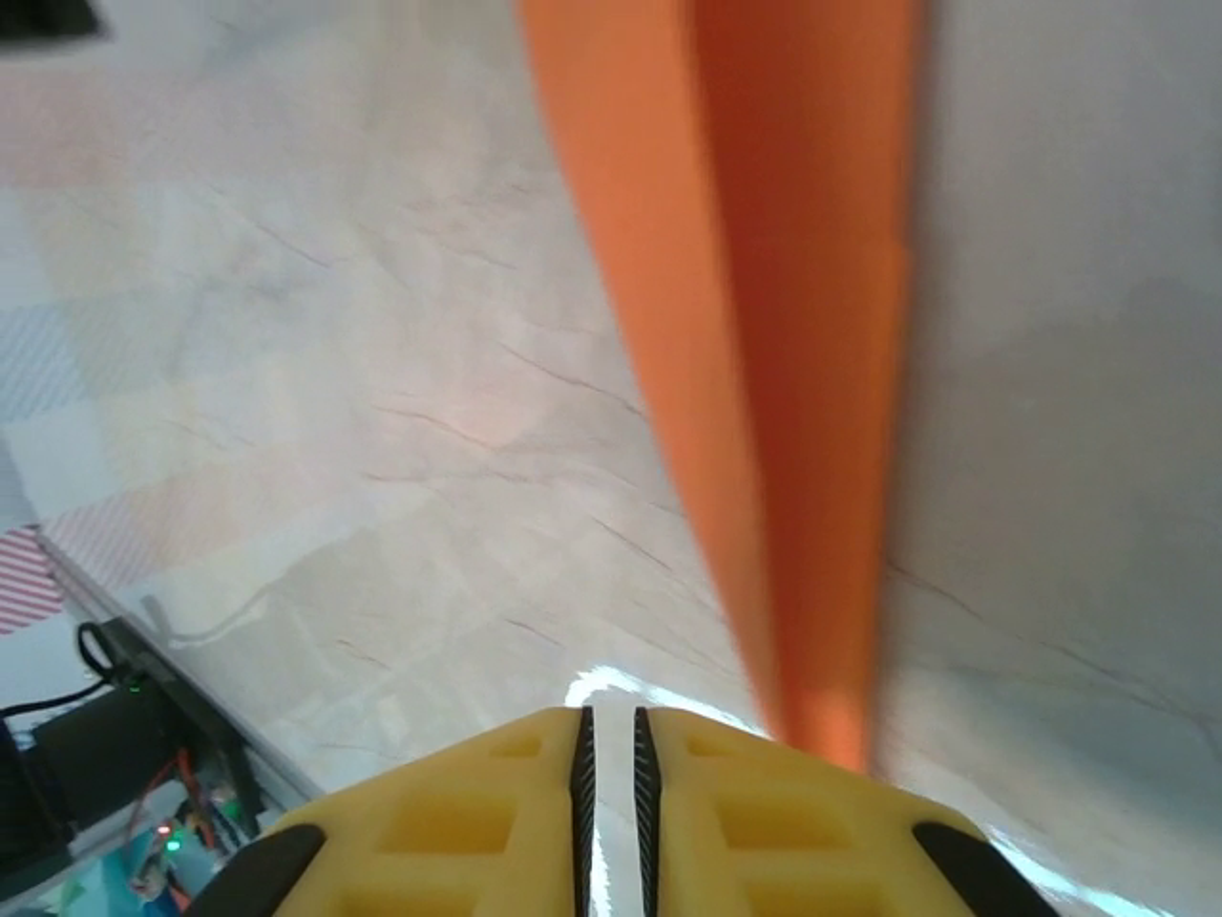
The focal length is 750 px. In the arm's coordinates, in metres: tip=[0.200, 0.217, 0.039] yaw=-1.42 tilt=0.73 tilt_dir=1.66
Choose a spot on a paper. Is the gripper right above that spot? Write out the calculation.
Paper: at (783, 344)
Going straight down, the gripper lands at: (741, 635)
Gap right in the picture ≈ 0.004 m
Gap up in the picture ≈ 0.046 m
Picture right, in the arm's axes = (cos(yaw), sin(yaw)) = (cos(-1.42), sin(-1.42)) = (0.150, -0.989)
Picture up, in the arm's axes = (-sin(yaw), cos(yaw)) = (0.989, 0.150)
Move = gap right · picture right + gap up · picture up = 0.004 · (0.150, -0.989) + 0.046 · (0.989, 0.150) = (0.046, 0.003) m
New position = tip + move = (0.200, 0.217) + (0.046, 0.003) = (0.246, 0.220) m
Distance to move = √(0.046² + 0.003²) = 0.046 m
Lined up (within 0.02 m)? 0.046 ≥ 0.02, so no
